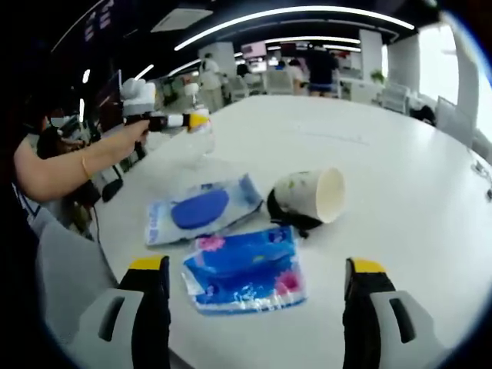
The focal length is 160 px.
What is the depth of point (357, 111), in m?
0.591
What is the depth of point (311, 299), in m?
0.143
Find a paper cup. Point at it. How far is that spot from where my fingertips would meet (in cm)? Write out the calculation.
Where the fingertips would meet: pixel (267, 253), depth ≈ 12.8 cm
Paper cup: pixel (311, 196), depth ≈ 17.2 cm
Ahead = object depth − fingertip depth = 17.2 − 12.8 = 4.4 cm
Right of the fingertips ≈ 5.2 cm
Down from the fingertips ≈ -4.5 cm
Distance = √(ahead² + right² + down²) = √(4.4² + 5.2² + (-4.5)²) = 8.2 cm
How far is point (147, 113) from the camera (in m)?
0.230
